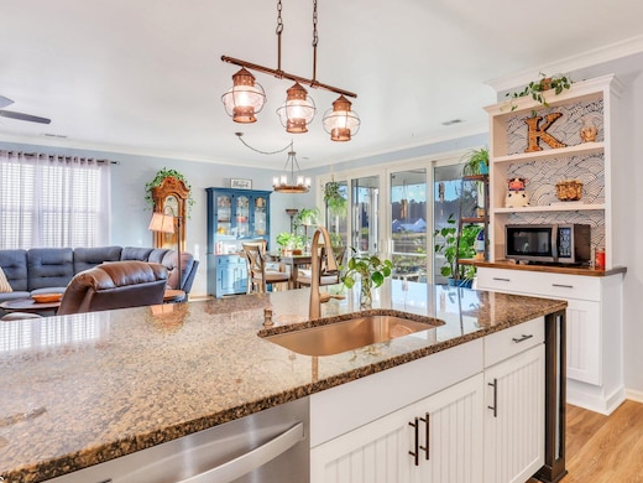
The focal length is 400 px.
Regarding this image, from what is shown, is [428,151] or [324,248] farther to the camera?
[428,151]

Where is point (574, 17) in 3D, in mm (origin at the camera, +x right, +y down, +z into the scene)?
(1639, -1452, 2713)

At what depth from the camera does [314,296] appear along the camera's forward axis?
170cm

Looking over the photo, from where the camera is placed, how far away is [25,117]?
372 cm

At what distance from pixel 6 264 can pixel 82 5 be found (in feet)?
13.7

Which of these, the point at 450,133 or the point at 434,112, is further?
the point at 450,133

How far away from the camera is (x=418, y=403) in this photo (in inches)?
51.3

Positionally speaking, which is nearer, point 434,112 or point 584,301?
point 584,301

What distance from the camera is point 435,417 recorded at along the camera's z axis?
4.49 ft

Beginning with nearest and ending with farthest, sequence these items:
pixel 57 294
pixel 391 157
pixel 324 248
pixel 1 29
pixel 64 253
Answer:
pixel 324 248 < pixel 1 29 < pixel 57 294 < pixel 64 253 < pixel 391 157

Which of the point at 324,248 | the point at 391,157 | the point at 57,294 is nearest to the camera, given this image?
the point at 324,248

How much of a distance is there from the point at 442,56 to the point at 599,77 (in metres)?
1.14

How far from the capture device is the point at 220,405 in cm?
83

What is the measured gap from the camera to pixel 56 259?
5476 mm

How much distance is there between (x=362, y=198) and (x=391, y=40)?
14.1ft

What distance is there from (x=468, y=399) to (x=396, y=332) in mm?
429

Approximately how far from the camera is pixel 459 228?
15.1 ft

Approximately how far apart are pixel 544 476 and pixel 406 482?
1.27 meters

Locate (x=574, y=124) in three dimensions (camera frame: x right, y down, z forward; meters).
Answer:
(2.03, -0.94, 3.37)

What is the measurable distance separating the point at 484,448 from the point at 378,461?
2.10 ft

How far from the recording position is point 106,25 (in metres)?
2.64

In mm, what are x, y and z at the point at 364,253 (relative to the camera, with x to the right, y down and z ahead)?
(718, 199, 6935)

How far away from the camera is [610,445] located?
252 centimetres
